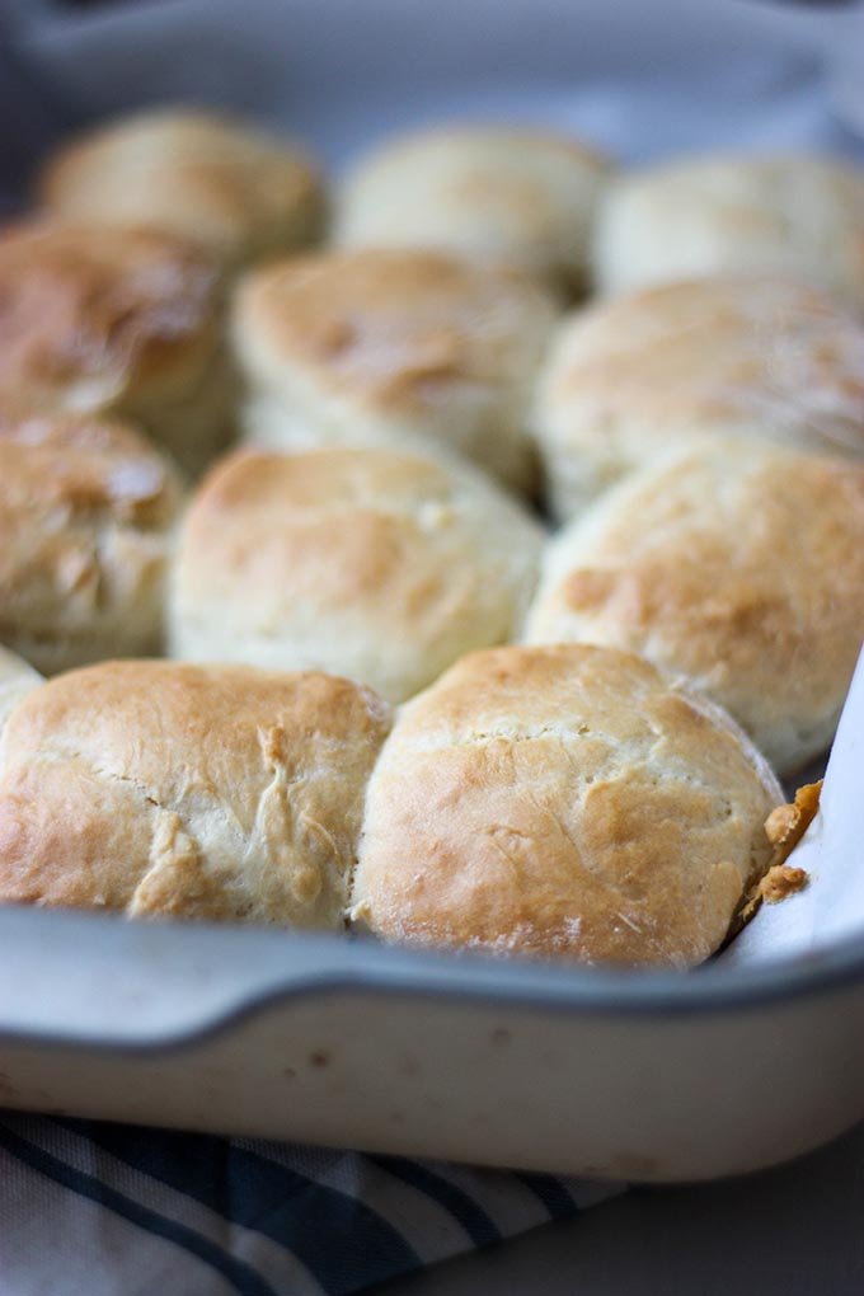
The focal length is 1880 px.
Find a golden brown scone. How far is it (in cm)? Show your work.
Pixel: (560, 812)
Opposite edges: (367, 816), (779, 799)
Size in the image = √((779 - 367)² + (816 - 799)²) = 412 px
True size ≈ 6.7 cm
Distance = focal length × true size / size in the image = 1880 × 6.7 / 412 = 30.6 cm
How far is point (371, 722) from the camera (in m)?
0.327
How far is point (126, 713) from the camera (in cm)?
32.0
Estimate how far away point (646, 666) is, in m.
0.332
